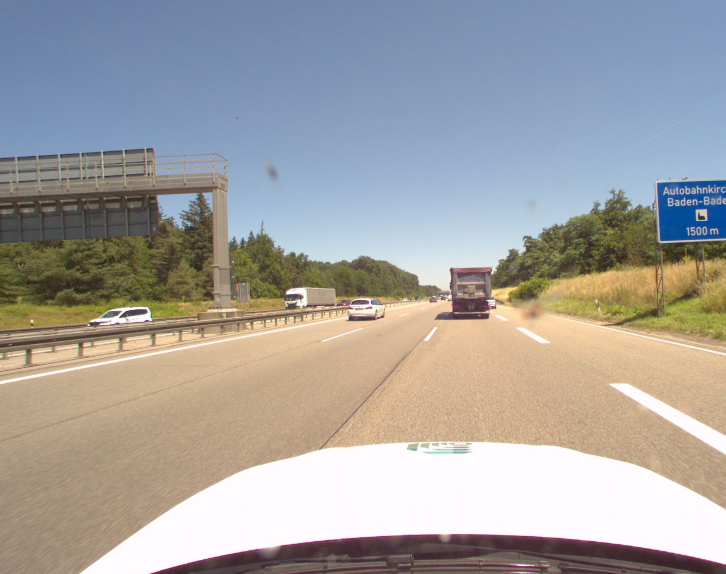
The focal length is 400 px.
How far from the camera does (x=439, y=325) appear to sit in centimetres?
2082

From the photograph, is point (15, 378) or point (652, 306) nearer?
point (15, 378)

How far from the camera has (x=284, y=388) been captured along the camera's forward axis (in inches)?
286

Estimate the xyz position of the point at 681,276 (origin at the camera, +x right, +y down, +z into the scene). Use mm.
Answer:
(16347, -525, 18028)

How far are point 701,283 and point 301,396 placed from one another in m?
19.5

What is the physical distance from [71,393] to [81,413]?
1.76 m

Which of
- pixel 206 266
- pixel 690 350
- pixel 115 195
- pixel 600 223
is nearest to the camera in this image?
pixel 690 350

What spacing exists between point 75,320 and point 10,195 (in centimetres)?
1899

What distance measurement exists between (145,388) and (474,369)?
6049 millimetres

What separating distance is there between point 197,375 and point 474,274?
59.5 ft

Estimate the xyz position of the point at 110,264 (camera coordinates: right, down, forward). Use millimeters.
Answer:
(-32269, -2905, 60123)

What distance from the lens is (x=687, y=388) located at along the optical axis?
5.47 metres

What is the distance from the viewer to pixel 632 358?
8.27 metres

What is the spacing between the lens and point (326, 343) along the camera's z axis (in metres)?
14.5

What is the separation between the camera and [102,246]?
5960 cm

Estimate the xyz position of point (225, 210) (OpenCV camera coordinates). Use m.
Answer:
(-6.62, -3.82, 22.01)

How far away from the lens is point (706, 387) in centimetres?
539

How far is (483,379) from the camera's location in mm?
7033

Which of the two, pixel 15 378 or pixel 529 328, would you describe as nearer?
pixel 15 378

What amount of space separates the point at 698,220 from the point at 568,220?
56901 millimetres

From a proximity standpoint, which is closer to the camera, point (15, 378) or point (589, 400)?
point (589, 400)

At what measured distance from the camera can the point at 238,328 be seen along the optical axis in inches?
814

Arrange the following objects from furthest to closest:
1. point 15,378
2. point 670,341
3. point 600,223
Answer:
point 600,223
point 670,341
point 15,378
